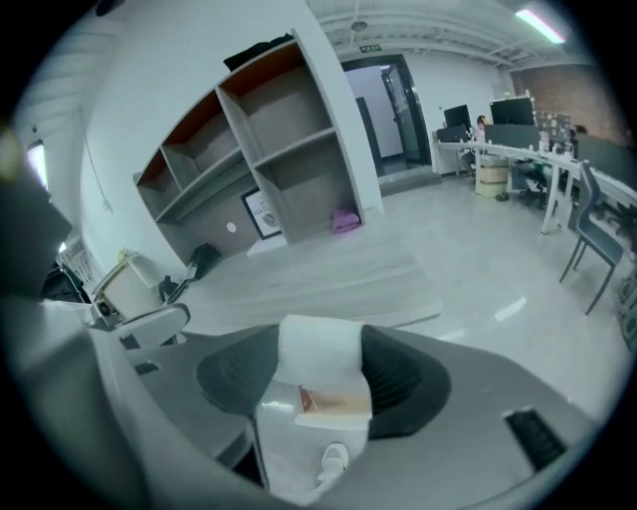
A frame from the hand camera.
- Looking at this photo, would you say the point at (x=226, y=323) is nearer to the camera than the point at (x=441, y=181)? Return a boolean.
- True
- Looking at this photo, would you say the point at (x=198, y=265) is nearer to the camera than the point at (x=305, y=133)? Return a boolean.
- False
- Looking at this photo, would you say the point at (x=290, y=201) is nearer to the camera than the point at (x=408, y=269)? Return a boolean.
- False
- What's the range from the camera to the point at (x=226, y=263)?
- Close to 0.61 m.
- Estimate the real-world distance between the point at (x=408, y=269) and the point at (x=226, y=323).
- They're about 0.41 m apart.
